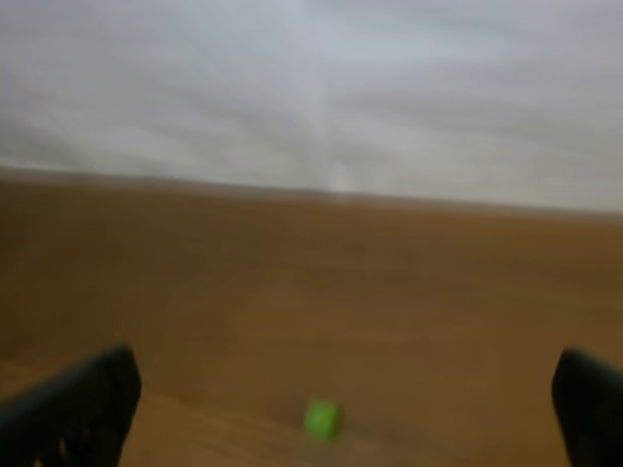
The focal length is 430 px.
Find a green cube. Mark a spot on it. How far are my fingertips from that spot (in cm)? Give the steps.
Where the fingertips would meet: at (347, 363), depth ≈ 9.8 cm
Green cube: at (323, 410), depth ≈ 44.6 cm
Ahead = object depth - fingertip depth = 44.6 - 9.8 = 34.8 cm
Right of the fingertips ≈ -2.4 cm
Down from the fingertips ≈ 15.3 cm
Total distance = sqrt(ahead^2 + right^2 + down^2) = sqrt(34.8^2 + (-2.4)^2 + 15.3^2) = 38.1 cm
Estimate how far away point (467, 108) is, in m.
0.55
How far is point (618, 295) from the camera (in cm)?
54.3
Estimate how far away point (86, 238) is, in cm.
75.1
